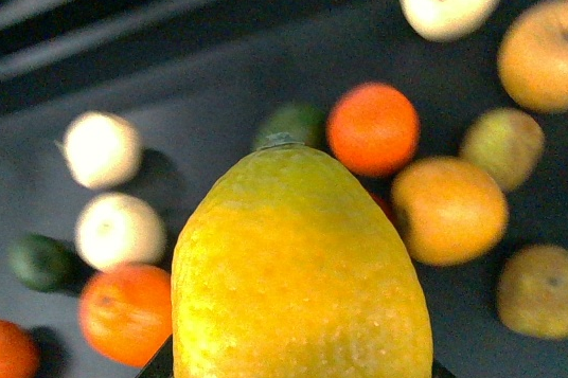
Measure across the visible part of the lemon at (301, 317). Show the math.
True size ~ 4.4 cm
Edges: (173, 317), (429, 317)
Size in the image = 429 - 173 = 256 px
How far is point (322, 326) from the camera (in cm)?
6.5
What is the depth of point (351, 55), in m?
0.467
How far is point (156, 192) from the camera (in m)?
0.490
